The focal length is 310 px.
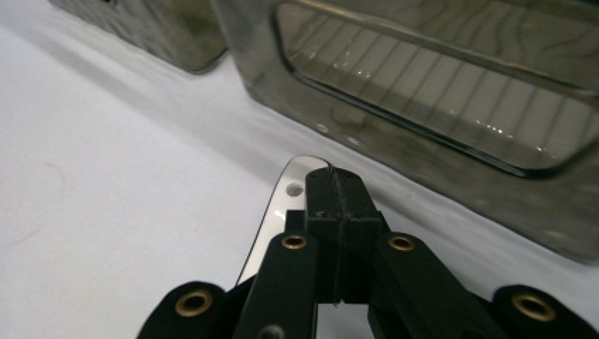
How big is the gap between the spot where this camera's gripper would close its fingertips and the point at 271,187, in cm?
2.2

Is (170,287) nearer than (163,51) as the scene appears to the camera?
Yes

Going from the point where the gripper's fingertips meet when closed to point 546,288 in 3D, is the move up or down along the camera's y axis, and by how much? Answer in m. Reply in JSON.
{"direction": "down", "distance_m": 0.030}

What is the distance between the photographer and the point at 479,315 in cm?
4.8

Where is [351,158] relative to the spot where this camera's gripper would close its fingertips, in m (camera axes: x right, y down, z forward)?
(0.012, -0.011, 0.012)

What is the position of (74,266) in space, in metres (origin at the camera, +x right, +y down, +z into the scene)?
(-0.088, 0.038, 0.120)

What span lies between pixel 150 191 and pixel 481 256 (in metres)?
0.128

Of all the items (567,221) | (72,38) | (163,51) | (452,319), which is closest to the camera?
(452,319)

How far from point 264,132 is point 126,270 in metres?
0.077

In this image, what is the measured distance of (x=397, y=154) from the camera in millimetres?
109

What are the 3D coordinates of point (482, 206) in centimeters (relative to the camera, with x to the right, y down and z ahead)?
(6.1, 1.2, 10.2)

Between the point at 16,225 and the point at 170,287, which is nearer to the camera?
the point at 170,287

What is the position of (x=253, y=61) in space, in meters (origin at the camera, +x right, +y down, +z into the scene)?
(-0.017, -0.041, 0.117)

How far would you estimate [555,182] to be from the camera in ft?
0.245

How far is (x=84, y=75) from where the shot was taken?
0.559 feet

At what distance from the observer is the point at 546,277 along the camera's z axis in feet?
0.310

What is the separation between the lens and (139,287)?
112mm

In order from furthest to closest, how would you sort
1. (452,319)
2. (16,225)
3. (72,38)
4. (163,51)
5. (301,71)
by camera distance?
(72,38) > (163,51) > (16,225) > (301,71) > (452,319)

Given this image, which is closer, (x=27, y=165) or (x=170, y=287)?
(x=170, y=287)

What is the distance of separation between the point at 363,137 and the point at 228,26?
63 mm

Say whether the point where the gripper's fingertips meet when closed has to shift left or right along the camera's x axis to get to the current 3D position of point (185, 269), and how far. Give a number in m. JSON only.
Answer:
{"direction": "left", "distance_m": 0.051}

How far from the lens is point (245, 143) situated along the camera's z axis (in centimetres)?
13.4

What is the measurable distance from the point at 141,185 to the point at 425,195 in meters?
0.116

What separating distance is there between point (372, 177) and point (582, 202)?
0.200 feet

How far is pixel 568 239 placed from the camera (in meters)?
0.088

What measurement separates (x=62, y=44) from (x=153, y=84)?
0.264 feet

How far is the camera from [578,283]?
92 mm
